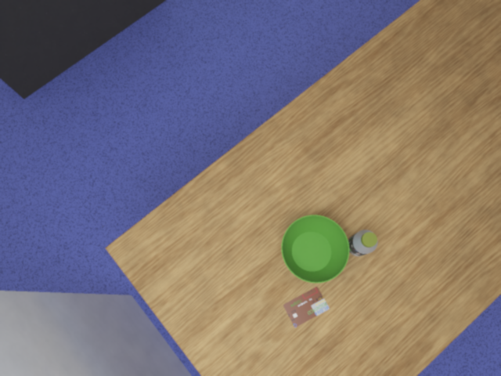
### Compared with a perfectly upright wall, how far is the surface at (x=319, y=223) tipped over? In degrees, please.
25

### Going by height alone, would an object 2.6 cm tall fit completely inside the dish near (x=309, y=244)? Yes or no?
yes

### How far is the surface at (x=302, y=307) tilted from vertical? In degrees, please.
90

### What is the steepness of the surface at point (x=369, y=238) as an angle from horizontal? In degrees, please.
1

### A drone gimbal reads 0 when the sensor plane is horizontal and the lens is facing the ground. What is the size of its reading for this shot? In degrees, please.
14

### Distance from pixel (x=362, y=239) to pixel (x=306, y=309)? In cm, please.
19.9

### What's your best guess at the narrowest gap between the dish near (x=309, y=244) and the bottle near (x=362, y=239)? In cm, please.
0.9

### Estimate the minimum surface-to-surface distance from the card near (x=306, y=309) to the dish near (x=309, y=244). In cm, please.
2.7

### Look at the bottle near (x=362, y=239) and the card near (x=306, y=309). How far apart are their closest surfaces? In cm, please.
10.5

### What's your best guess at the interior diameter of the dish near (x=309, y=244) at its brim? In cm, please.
13.8

